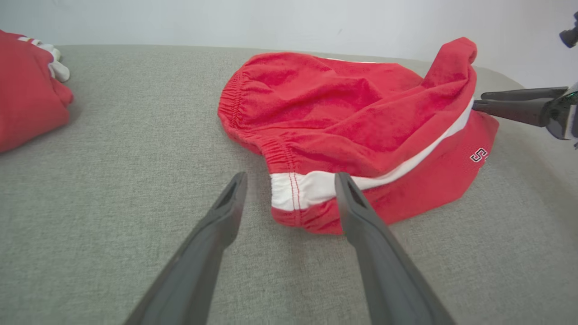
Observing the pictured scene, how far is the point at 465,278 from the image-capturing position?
0.152m

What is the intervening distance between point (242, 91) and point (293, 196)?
0.386 ft

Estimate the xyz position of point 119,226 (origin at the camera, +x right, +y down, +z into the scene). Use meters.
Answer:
(-0.103, 0.043, 0.134)

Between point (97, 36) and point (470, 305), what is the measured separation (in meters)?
0.662

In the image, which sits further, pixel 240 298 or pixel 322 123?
pixel 322 123

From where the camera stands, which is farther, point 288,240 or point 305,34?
point 305,34

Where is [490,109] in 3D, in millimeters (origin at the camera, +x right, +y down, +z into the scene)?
(215, -50, 227)

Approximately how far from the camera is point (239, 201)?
0.294 ft

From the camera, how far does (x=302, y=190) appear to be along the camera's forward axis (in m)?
0.124

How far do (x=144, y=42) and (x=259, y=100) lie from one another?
1.355 feet

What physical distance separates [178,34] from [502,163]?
0.571m

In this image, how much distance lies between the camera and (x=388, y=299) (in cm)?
5.6

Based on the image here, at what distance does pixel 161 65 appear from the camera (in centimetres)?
26.3

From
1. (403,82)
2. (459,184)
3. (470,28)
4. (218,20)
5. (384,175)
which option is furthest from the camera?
(470,28)

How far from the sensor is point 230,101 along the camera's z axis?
18.9cm

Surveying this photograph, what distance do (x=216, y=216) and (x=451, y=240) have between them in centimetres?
17.9

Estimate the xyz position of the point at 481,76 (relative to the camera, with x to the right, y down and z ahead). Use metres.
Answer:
(0.389, -0.161, 0.430)

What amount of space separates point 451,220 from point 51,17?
2.228 feet

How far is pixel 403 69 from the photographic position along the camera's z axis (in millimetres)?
289

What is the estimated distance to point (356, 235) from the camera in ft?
0.259

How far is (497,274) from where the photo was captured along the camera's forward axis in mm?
158

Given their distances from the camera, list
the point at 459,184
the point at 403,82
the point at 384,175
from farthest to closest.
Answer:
the point at 403,82
the point at 459,184
the point at 384,175

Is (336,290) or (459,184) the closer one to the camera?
(336,290)
